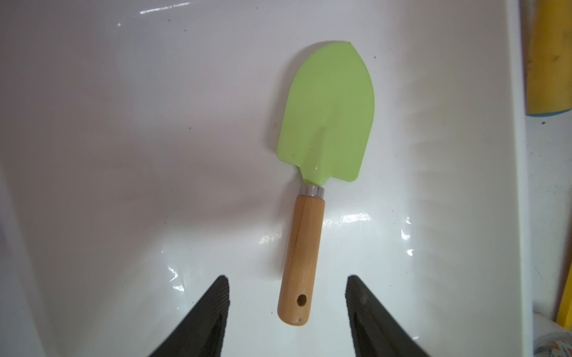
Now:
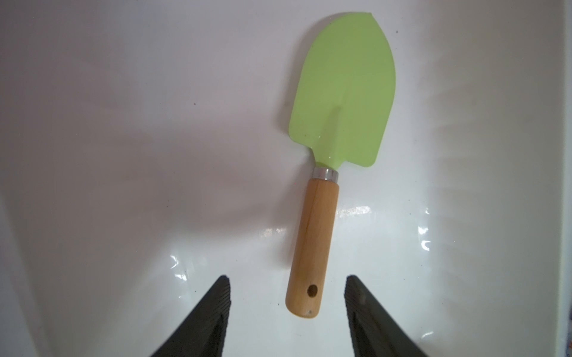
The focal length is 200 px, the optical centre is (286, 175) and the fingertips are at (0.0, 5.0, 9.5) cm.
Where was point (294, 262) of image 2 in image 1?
[285, 273]
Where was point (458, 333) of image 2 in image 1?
[442, 335]
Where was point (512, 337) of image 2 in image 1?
[487, 338]
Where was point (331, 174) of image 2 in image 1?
[317, 190]
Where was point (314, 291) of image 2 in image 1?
[303, 300]
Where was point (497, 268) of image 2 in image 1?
[471, 274]
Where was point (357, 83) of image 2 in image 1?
[339, 106]
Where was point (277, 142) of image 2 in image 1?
[266, 161]
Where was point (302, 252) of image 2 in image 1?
[292, 263]
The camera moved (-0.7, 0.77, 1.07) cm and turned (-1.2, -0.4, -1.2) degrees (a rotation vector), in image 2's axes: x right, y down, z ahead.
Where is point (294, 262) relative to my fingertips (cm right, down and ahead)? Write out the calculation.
Same point in image 1: (285, 273)
Lens distortion: small
With the camera's turn undone = (285, 273) rotated by (1.2, 0.4, 1.2) degrees = (284, 268)
Disparity in x = 284 - 294 = -10 px
Pixels from centre = 284 - 286 = -2 px
Depth = (focal length * move right - pixels from centre * move ahead) / disparity = (200 * (-0.7) - (-2) * 1.07) / (-10) = (-140 - (-2.14)) / (-10) = -137.86 / (-10) = 13.8 cm
Right of the camera ≈ 0.5 cm
Down from the camera ≈ 5.6 cm
From the fingertips = (right, down, depth) - fingertips = (0.5, 5.6, 13.8) - (0.0, 5.0, 9.5) = (0.5, 0.6, 4.3) cm
Between the fingers? no
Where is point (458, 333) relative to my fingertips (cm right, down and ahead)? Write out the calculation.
Same point in image 1: (442, 335)
Lens distortion: small
With the camera's turn undone = (442, 335) rotated by (1.2, 0.4, 1.2) degrees = (438, 332)
Disparity in x = 438 - 458 = -20 px
Pixels from centre = 438 - 286 = 152 px
Depth = (focal length * move right - pixels from centre * move ahead) / disparity = (200 * (-0.7) - 152 * 1.07) / (-20) = (-140 - 162.64) / (-20) = -302.64 / (-20) = 15.1 cm
Right of the camera ≈ 13.0 cm
Down from the camera ≈ 11.2 cm
From the fingertips = (right, down, depth) - fingertips = (13.0, 11.2, 15.1) - (0.0, 5.0, 9.5) = (13.0, 6.2, 5.6) cm
Between the fingers? no
